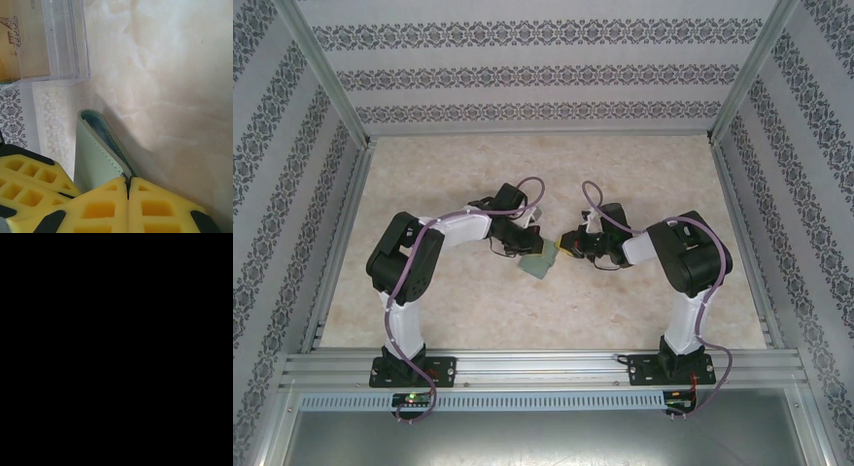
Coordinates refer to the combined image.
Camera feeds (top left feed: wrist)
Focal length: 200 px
| sideways and up-down TCP shift to the orange-yellow card near 12,36 | left: 9.9cm and up: 5.9cm |
| axial distance tip to the orange-yellow card near 12,36 | 11.2cm |
